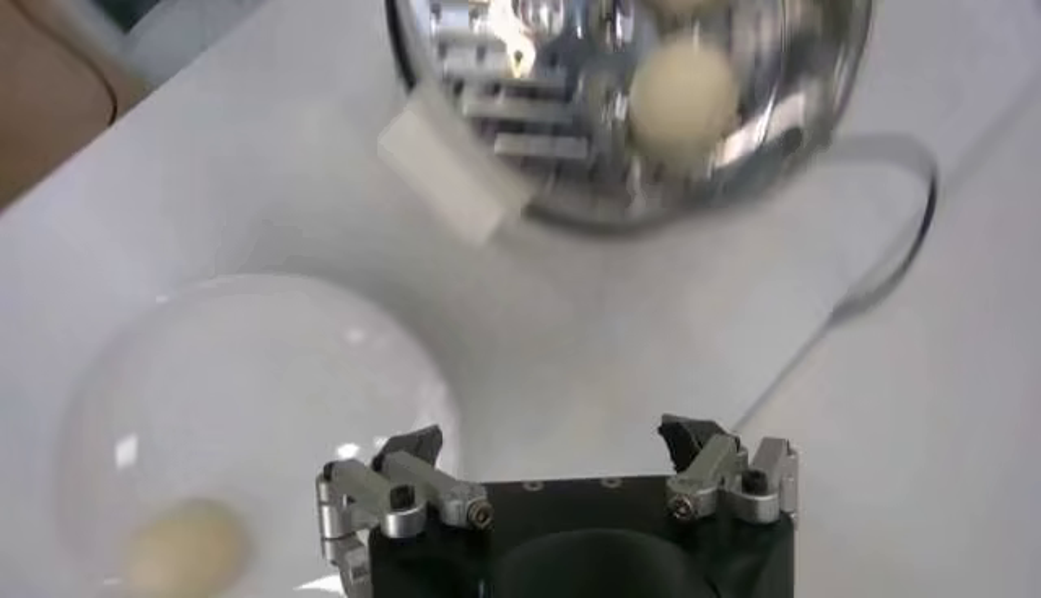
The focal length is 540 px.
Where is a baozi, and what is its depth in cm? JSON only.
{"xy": [682, 95], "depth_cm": 35.6}
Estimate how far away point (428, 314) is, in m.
0.491
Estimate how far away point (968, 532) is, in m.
0.668
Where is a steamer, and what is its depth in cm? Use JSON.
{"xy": [490, 82], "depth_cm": 34.6}
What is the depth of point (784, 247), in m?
0.578
